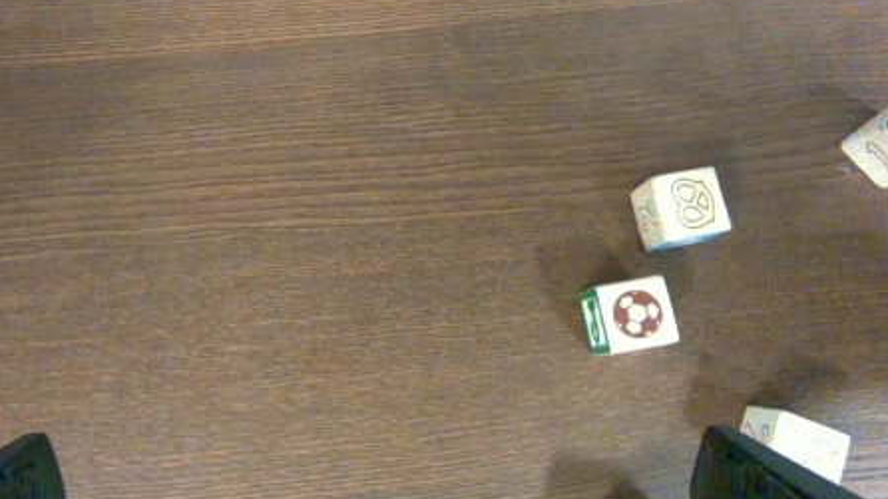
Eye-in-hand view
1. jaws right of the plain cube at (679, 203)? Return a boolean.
False
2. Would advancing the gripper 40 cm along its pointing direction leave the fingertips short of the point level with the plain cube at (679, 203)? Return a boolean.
False
